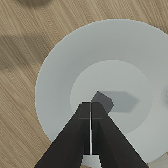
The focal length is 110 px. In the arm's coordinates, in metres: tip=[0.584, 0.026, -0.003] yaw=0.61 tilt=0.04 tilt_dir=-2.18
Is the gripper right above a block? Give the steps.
Block: at (103, 101)
Where the gripper would land: (92, 93)
Error right in the picture ≈ 0.015 m
Error up in the picture ≈ -0.003 m
Picture right, in the arm's axes = (cos(yaw), sin(yaw)) = (cos(0.61), sin(0.61)) = (0.820, 0.573)
Picture up, in the arm's axes = (-sin(yaw), cos(yaw)) = (-0.573, 0.820)
Move = error right * picture right + error up * picture up = 0.015 * (0.820, 0.573) + (-0.003) * (-0.573, 0.820) = (0.014, 0.006) m
Target = tip + move = (0.584, 0.026) + (0.014, 0.006) = (0.598, 0.032) m
Distance to move = sqrt(0.014^2 + 0.006^2) = 0.015 m
Lined up (within 0.02 m)? 0.015 < 0.02, so yes
